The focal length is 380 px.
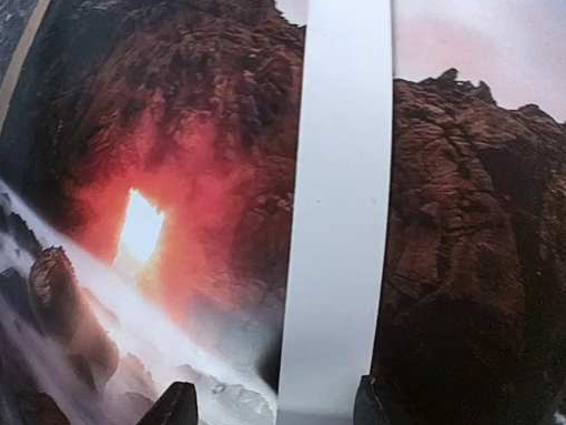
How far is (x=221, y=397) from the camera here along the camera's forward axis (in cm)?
11.6

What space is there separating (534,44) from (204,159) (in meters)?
0.110

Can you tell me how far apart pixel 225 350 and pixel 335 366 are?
0.037 metres

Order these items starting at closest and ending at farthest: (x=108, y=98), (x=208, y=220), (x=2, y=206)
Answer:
(x=208, y=220) → (x=108, y=98) → (x=2, y=206)

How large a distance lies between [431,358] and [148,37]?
0.157 m

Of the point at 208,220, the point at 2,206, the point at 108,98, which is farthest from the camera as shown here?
the point at 2,206

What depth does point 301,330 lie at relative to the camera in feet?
0.349

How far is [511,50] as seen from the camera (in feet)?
0.286

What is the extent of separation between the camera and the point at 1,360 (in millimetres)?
180

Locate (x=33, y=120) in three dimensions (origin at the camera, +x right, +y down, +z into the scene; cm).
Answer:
(-13.7, -5.1, 17.5)

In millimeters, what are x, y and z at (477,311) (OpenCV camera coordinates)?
(50, 26, 88)

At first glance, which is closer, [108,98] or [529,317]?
[529,317]

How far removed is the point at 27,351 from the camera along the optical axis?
16.7 cm

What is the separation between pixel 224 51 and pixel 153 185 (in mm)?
55

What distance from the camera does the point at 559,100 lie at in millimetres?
81

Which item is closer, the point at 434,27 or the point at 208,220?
the point at 434,27

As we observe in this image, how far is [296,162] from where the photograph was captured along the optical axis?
0.111 meters

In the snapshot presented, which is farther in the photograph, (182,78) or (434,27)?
(182,78)

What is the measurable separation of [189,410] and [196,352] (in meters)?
0.040

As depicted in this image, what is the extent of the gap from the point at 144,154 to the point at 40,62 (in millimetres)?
117

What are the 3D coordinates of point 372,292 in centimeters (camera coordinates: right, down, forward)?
(2.4, 2.2, 9.9)

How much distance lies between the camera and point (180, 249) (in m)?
0.127

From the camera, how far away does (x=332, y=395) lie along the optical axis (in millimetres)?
101
